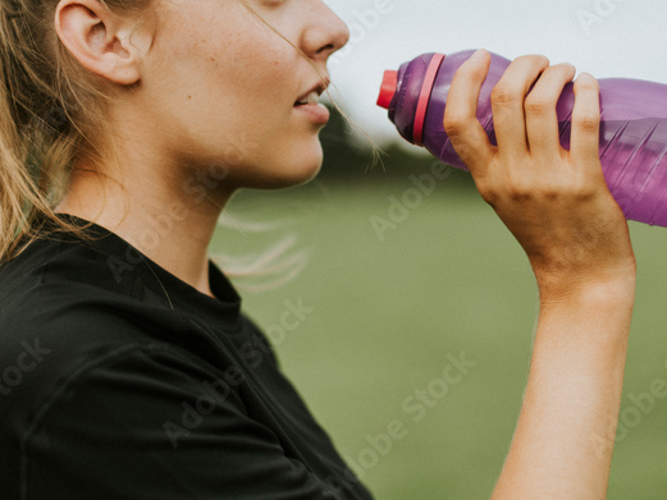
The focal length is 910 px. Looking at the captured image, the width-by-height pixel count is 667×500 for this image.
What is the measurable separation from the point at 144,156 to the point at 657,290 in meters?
20.1

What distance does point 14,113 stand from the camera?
5.89 ft

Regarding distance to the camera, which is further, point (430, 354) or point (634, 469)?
point (430, 354)

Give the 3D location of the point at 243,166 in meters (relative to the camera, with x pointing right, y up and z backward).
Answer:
(-0.16, 0.15, -1.63)

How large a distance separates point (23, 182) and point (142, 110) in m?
0.26

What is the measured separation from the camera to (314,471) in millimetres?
1605

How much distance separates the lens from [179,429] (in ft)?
4.03

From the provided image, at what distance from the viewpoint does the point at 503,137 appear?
57.4 inches

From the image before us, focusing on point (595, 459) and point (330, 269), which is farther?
point (330, 269)

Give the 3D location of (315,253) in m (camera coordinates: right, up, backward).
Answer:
(-0.55, -0.11, -27.37)

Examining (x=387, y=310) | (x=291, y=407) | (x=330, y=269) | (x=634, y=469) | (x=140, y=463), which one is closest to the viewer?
(x=140, y=463)

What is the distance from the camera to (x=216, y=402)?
1301 millimetres

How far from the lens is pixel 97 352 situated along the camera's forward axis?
3.99 feet

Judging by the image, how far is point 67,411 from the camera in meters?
1.19

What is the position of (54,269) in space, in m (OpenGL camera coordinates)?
(-0.43, -0.03, -1.38)

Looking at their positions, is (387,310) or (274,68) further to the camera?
(387,310)

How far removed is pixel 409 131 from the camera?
174 cm

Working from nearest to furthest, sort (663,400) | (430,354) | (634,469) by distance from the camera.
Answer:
(634,469), (663,400), (430,354)

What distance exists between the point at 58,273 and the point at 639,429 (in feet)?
32.4

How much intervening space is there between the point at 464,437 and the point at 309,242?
2043 centimetres

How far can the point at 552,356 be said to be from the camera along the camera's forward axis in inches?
58.3

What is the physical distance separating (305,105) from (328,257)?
25019 millimetres

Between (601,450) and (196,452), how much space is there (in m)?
0.61
